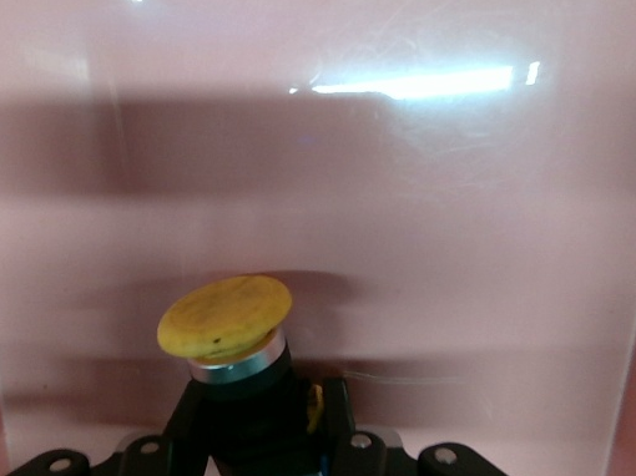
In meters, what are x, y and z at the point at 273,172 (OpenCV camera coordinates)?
(-0.013, -0.020, 0.145)

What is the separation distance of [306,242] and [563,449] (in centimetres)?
11.4

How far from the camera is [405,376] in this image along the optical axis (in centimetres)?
16.2

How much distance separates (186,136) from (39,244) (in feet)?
0.200

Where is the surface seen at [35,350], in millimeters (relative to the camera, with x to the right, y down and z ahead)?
(-97, 39, 161)

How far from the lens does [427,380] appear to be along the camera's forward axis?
6.37 inches

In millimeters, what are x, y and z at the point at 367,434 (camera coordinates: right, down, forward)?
(13, 52, 127)

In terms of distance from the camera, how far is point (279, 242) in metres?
0.150

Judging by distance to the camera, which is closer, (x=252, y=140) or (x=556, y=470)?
(x=252, y=140)

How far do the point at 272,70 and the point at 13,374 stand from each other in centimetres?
13.7

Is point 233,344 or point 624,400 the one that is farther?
point 624,400

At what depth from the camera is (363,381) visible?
6.39 inches

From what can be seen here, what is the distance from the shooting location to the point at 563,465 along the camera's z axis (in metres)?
0.169

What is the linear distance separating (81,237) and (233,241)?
0.049m

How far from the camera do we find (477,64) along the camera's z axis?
13.6cm

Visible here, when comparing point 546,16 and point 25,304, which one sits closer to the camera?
point 546,16

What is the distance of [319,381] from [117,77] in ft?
0.376

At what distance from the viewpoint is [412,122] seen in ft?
0.462

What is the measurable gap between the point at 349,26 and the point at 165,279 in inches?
3.74

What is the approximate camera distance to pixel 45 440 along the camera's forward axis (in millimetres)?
170

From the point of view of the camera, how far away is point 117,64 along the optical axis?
137 millimetres
